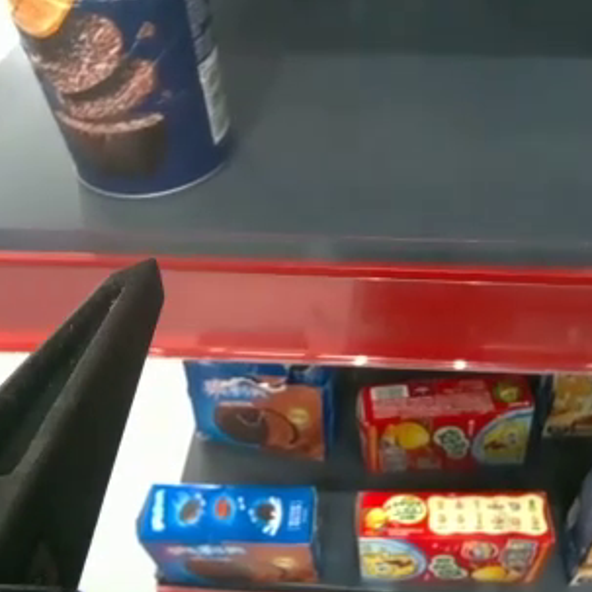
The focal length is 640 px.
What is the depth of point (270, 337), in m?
0.234
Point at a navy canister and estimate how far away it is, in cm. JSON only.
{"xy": [126, 83], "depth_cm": 21.1}
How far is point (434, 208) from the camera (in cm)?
23.5
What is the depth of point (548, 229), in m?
0.226
